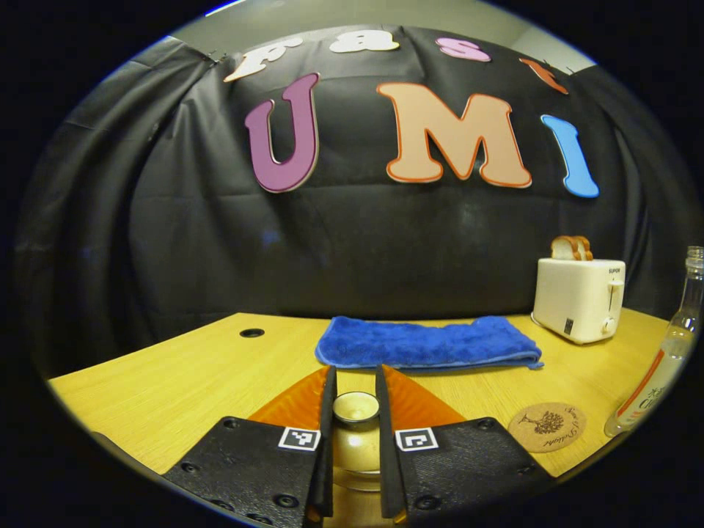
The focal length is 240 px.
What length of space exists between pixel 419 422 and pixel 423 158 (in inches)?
18.35

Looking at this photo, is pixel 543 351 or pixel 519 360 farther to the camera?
pixel 543 351

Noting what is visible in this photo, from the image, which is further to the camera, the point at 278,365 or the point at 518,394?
the point at 278,365

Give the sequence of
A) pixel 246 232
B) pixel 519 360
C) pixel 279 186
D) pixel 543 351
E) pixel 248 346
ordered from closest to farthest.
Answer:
pixel 519 360, pixel 543 351, pixel 248 346, pixel 279 186, pixel 246 232

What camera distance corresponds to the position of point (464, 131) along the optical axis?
38.6 cm

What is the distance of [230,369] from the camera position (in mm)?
275

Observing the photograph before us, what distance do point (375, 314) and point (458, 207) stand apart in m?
0.312

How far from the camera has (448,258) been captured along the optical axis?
0.452m

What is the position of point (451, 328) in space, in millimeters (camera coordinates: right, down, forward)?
(166, 123, 360)

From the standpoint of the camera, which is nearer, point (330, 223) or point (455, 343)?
point (455, 343)

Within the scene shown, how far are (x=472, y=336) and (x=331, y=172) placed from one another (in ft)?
1.426

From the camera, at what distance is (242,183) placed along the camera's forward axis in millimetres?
511

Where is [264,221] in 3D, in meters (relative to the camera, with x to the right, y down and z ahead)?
(-0.202, -0.110, 0.514)

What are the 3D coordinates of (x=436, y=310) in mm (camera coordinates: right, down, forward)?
(182, 114, 480)

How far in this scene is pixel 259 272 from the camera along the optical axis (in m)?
0.536

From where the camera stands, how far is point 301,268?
1.696 ft

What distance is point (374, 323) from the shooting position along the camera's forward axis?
41.5 cm

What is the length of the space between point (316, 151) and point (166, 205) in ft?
1.484

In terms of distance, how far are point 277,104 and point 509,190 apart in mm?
565

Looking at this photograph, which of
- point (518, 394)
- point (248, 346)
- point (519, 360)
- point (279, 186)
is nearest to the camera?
point (518, 394)

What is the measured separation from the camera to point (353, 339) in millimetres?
334

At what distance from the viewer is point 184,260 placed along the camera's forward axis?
51.9cm

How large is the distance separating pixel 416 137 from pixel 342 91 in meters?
0.239
